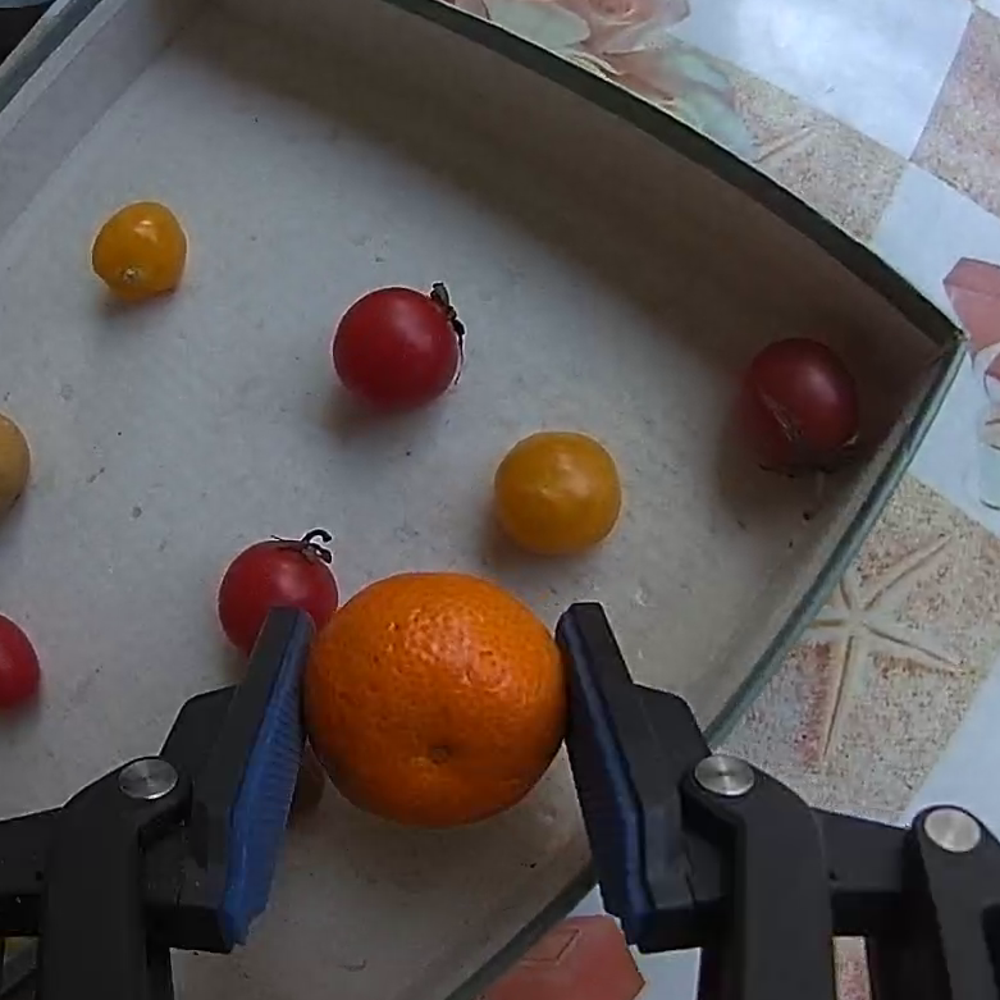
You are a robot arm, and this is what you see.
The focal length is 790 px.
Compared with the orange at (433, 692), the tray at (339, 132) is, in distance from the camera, farther.
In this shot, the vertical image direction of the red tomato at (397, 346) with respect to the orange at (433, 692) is up.
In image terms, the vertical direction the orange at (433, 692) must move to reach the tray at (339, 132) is up.
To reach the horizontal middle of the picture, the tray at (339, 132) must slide right.
